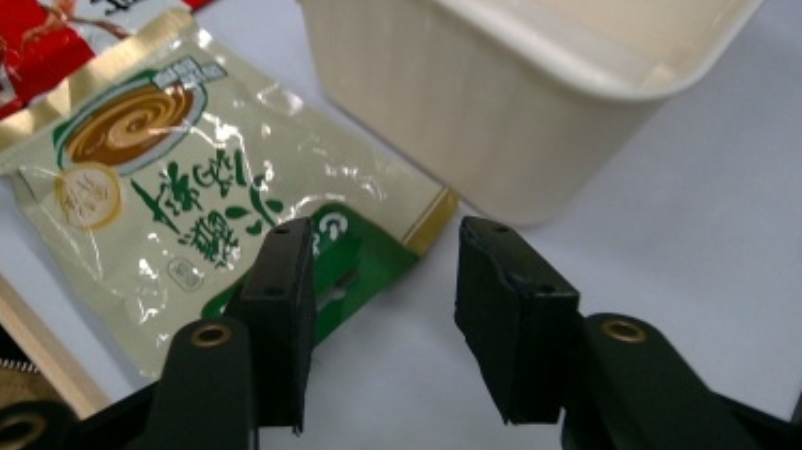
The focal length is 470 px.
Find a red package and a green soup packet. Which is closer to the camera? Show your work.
Red package: at (13, 22), depth ~ 24.0 cm
Green soup packet: at (168, 155), depth ~ 19.8 cm
Compare the depths: 19.8 < 24.0
Closer: green soup packet
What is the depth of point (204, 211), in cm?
19.4
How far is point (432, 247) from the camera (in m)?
0.192
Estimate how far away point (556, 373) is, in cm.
7.3
